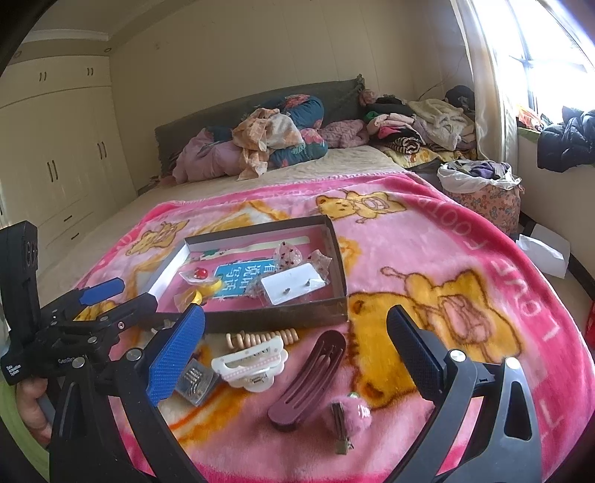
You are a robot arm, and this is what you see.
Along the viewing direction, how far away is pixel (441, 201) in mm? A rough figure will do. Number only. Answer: 396
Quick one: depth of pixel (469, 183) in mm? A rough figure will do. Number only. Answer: 932
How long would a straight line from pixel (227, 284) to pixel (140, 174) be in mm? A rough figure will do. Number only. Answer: 2939
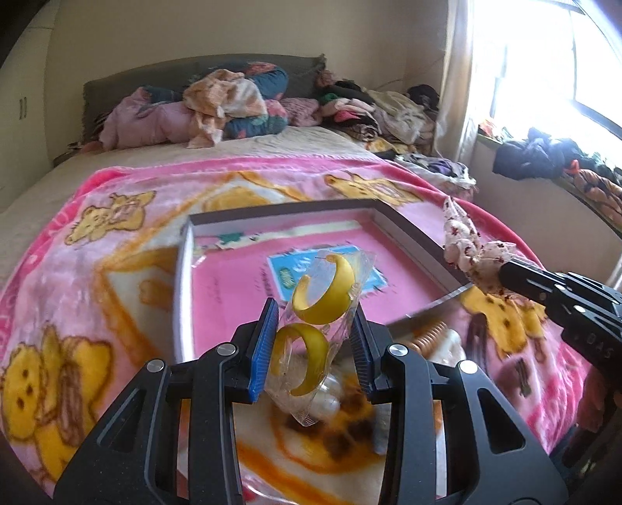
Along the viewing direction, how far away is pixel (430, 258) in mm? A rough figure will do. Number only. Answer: 294
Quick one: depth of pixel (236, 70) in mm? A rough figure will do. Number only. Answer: 1064
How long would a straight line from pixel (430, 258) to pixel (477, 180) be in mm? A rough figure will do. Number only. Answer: 1681
